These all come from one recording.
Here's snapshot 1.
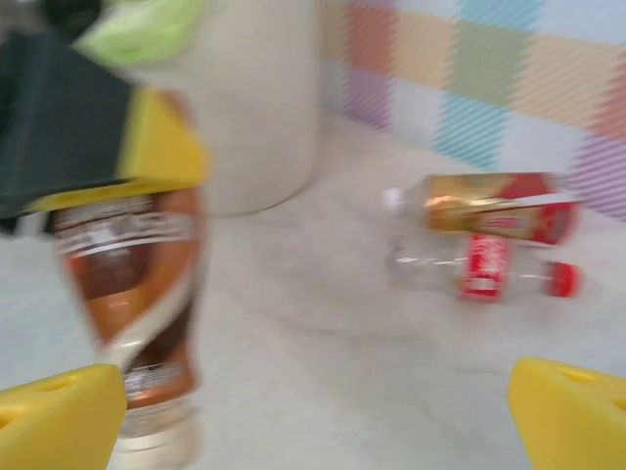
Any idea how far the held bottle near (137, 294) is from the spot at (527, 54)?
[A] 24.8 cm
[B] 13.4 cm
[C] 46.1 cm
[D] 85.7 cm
C
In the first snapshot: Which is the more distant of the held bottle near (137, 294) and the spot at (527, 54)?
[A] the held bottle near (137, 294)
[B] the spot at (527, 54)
B
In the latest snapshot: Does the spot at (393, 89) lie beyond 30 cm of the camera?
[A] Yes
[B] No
A
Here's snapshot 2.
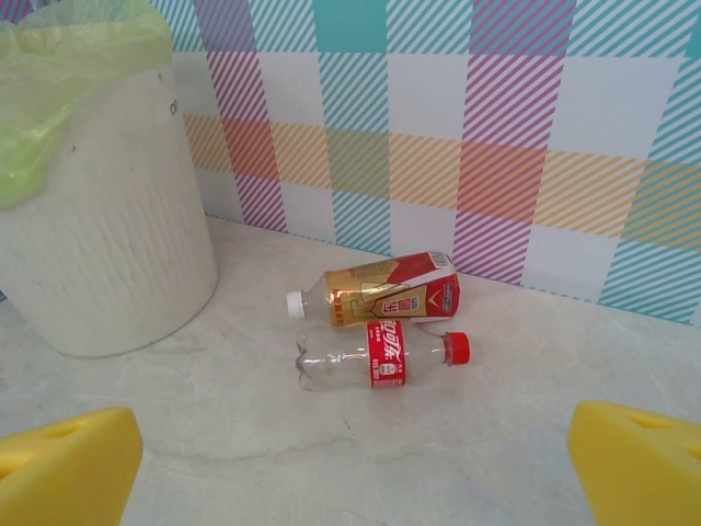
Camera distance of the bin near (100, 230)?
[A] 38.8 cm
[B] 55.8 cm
A
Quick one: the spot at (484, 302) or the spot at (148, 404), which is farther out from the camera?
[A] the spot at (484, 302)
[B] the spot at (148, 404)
A
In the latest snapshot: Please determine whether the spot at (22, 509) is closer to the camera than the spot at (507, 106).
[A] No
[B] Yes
B
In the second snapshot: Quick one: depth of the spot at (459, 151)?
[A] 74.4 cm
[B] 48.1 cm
B
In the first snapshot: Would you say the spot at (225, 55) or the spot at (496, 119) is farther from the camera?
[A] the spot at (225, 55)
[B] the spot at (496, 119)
B
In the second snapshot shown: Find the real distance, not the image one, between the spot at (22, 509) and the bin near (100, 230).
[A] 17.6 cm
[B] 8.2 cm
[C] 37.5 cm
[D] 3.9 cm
C
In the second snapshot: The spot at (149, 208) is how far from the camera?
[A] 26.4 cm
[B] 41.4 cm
B
